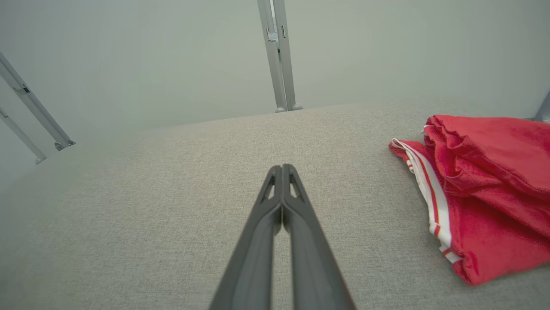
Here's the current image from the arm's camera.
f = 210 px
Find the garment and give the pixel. column 475, row 189
